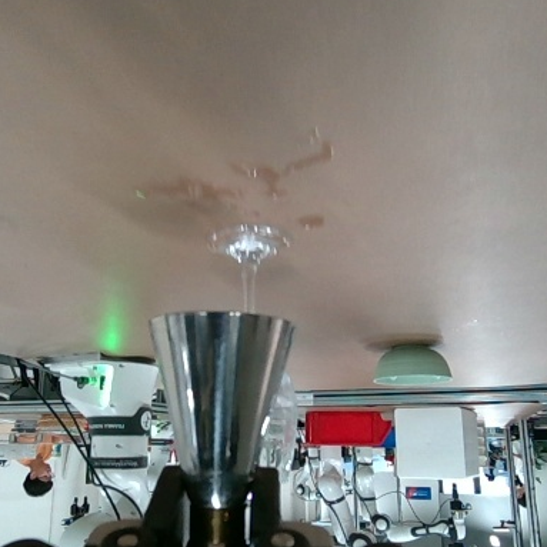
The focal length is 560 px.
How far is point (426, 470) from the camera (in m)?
2.27
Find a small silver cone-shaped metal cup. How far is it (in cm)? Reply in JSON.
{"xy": [222, 360], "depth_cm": 13.9}
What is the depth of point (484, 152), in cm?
32.7
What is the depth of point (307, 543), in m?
0.12
